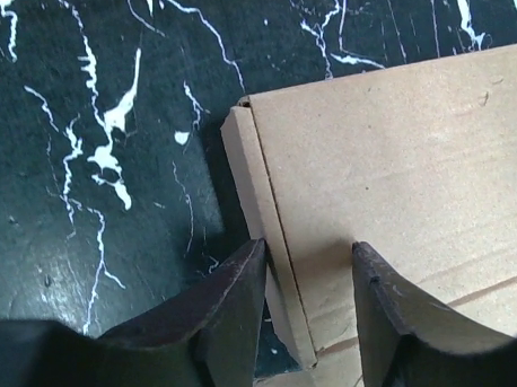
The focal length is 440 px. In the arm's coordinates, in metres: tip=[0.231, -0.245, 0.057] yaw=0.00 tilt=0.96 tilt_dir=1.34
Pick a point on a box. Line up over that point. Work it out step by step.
Box: pixel (483, 167)
Going straight down, the gripper lands at: (307, 251)
Offset right in the picture ≈ 0.069 m
Offset up in the picture ≈ 0.032 m
Picture right, in the arm's axes = (cos(yaw), sin(yaw)) = (cos(0.00), sin(0.00)) = (1.000, 0.000)
Picture up, in the arm's axes = (-sin(yaw), cos(yaw)) = (0.000, 1.000)
Move = offset right * picture right + offset up * picture up = 0.069 * (1.000, 0.000) + 0.032 * (0.000, 1.000) = (0.069, 0.032) m
Target = tip + move = (0.231, -0.245) + (0.069, 0.032) = (0.300, -0.213) m
Distance to move = sqrt(0.069^2 + 0.032^2) = 0.076 m
Lined up before moving (within 0.02 m)? 0.076 >= 0.02, so no
